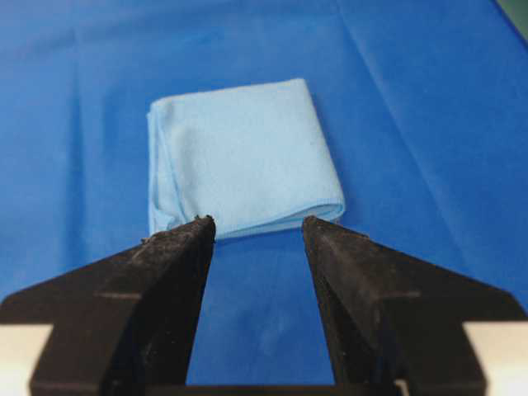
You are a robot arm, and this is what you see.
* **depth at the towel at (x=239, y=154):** 442 mm
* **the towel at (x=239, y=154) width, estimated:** 148 mm
